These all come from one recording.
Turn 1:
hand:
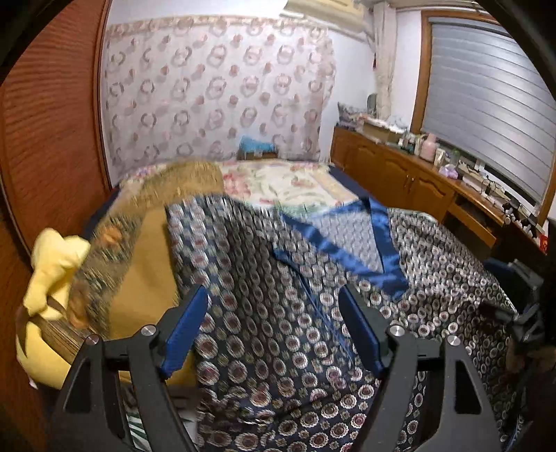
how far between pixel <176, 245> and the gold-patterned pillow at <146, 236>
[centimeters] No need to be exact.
5 centimeters

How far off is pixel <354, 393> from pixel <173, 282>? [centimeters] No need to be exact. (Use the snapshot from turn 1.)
19 centimeters

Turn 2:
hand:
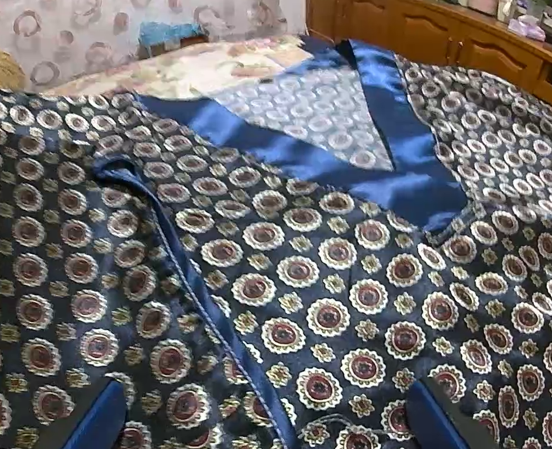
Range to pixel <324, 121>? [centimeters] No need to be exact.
24 centimeters

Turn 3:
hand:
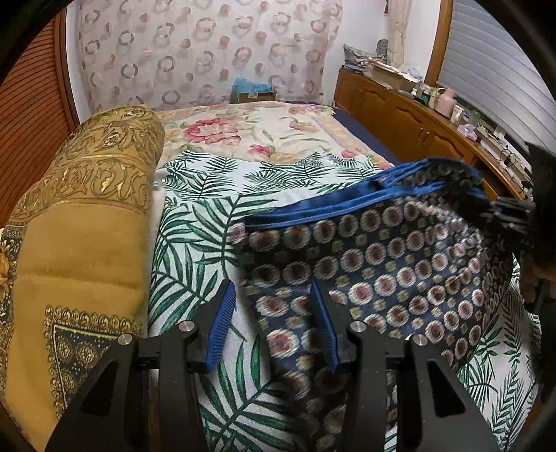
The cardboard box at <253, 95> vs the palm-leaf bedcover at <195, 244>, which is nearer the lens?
the palm-leaf bedcover

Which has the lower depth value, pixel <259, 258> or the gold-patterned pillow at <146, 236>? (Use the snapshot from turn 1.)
the gold-patterned pillow at <146, 236>

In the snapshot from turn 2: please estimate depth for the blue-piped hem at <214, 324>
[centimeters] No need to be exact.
12 centimeters

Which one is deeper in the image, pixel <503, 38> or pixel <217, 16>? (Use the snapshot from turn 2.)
pixel <217, 16>

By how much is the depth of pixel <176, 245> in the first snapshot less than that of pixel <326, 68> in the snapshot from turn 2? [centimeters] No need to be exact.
14 centimeters

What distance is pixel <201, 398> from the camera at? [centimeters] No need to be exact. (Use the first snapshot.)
11 centimeters

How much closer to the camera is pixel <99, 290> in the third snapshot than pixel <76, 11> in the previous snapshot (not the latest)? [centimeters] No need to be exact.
131 centimeters

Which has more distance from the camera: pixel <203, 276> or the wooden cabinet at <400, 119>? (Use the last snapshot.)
the wooden cabinet at <400, 119>

